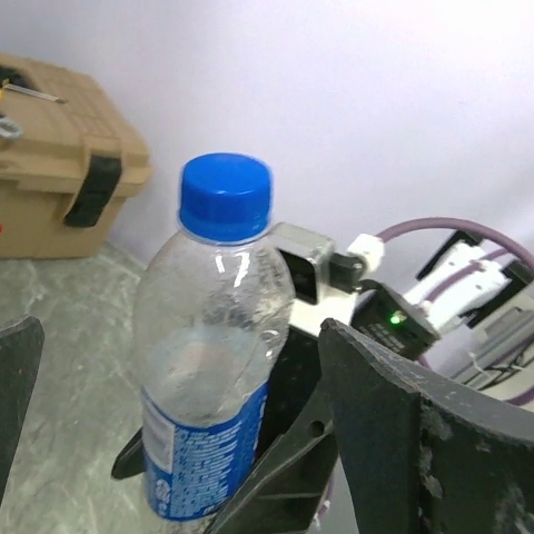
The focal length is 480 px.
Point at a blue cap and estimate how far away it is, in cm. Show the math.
Location: (227, 178)
Edges: (180, 198), (270, 198)
Size in the image = 270 − 180 = 90 px
Actual size ≈ 2.9 cm
Distance from the camera = focal length × actual size / size in the image = 480 × 2.9 / 90 = 15.5 cm
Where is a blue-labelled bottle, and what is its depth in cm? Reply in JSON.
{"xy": [217, 289], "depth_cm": 16.2}
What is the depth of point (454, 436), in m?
0.07
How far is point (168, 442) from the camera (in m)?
0.20
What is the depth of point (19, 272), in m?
0.68
